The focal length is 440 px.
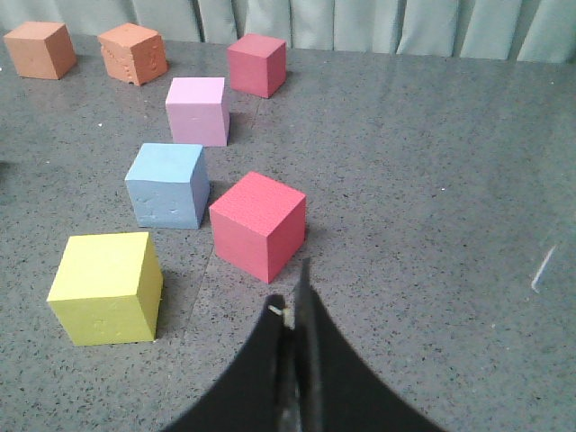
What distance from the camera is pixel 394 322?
0.362 meters

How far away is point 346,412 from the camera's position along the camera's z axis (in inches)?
2.55

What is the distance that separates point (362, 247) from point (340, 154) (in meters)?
0.146

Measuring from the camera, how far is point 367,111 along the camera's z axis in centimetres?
59.8

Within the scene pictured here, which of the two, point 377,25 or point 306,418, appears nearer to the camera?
point 306,418

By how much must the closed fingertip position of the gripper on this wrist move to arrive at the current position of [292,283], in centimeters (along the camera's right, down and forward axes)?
(0.3, 3.6, 27.3)

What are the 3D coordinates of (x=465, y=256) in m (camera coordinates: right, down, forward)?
(0.168, 0.048, 0.414)

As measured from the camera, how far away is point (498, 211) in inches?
18.02

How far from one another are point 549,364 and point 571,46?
0.558 meters

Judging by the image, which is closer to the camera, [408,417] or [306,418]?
[408,417]

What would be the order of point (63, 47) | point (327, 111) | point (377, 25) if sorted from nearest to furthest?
1. point (327, 111)
2. point (63, 47)
3. point (377, 25)

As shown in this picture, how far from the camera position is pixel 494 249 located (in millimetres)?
421

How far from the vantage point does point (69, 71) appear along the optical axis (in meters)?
0.669

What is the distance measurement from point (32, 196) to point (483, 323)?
1.479 ft

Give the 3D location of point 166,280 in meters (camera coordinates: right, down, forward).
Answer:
(-0.105, 0.066, 0.391)

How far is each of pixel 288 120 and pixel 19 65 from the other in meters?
0.401

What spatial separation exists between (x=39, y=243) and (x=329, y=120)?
14.32 inches

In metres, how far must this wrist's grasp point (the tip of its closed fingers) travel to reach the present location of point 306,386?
0.034

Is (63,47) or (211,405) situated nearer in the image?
(211,405)

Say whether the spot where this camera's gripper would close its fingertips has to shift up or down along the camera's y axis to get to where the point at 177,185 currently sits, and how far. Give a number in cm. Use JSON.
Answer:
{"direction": "up", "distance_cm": 5.0}

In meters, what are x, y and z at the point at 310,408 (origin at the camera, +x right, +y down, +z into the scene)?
(0.004, 0.034, 0.075)

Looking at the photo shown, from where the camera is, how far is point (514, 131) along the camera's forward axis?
1.856ft

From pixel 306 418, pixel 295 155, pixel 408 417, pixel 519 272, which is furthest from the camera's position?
pixel 295 155

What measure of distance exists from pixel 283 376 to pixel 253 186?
12.54 inches

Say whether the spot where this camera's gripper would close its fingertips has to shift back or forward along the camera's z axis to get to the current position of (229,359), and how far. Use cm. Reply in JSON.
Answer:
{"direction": "forward", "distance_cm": 22.1}

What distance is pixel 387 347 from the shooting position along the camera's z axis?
1.136 feet

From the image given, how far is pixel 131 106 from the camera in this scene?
599 millimetres
